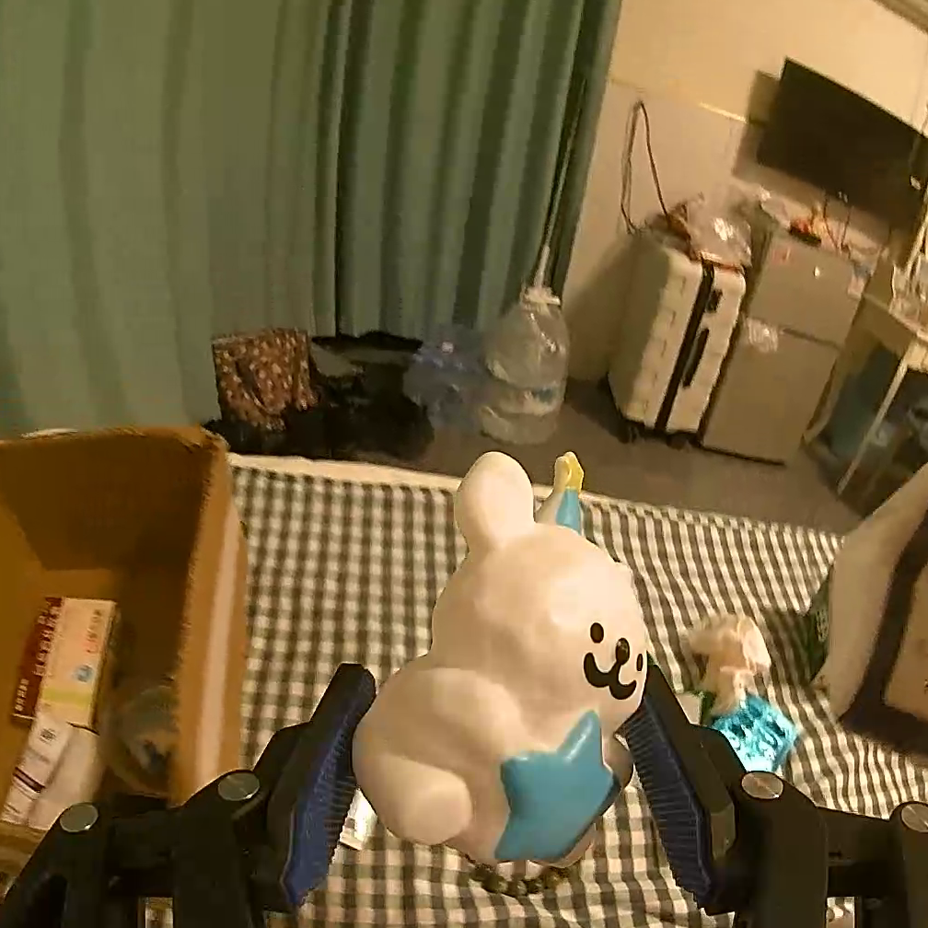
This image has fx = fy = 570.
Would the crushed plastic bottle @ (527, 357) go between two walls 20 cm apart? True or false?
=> false
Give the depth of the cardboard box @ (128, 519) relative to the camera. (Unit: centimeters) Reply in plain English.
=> Estimated at 37.3 cm.
